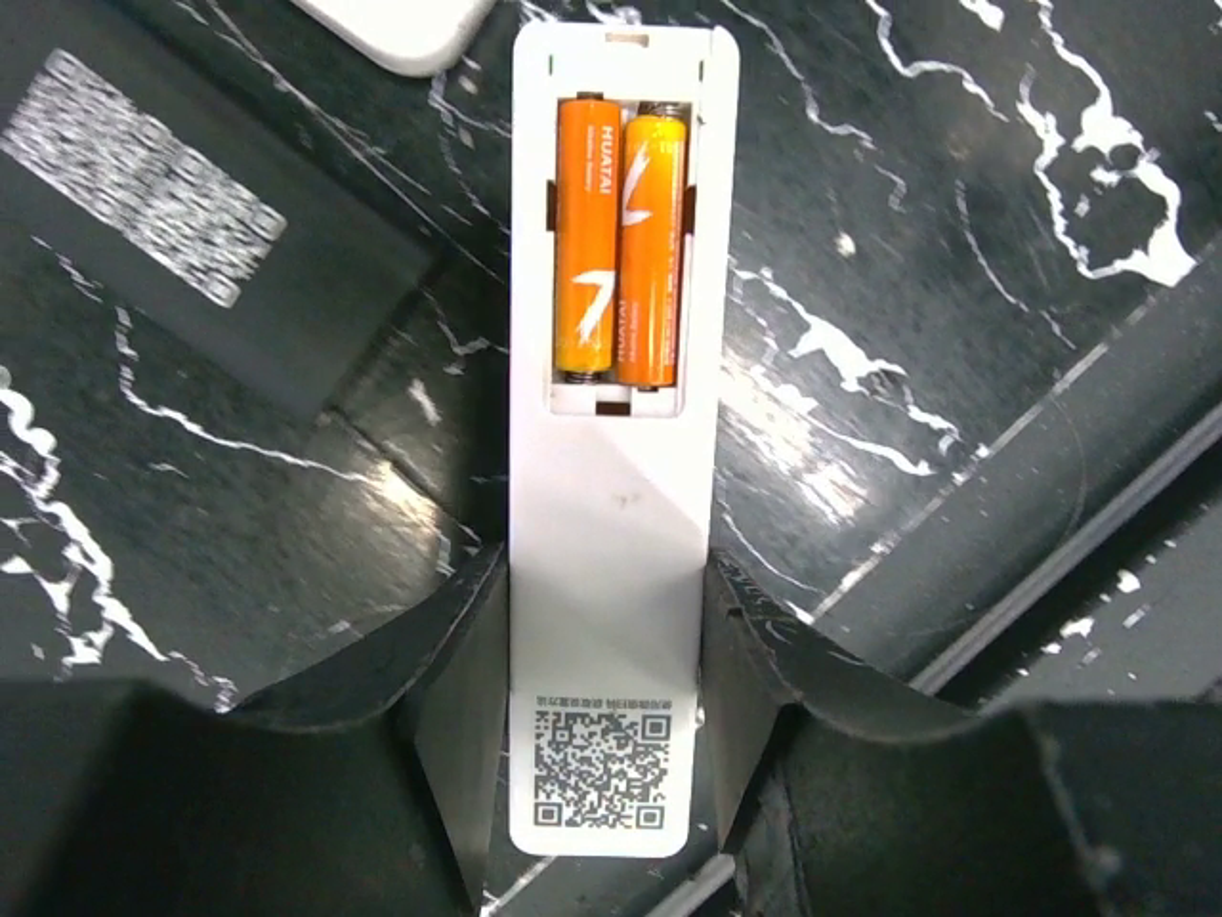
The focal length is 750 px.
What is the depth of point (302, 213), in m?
0.12
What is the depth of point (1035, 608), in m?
0.17
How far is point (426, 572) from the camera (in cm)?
15.2
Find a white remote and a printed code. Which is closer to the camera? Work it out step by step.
White remote: at (409, 37), depth ≈ 11.6 cm
Printed code: at (600, 763), depth ≈ 13.7 cm
Comparison: 11.6 < 13.7
Answer: white remote
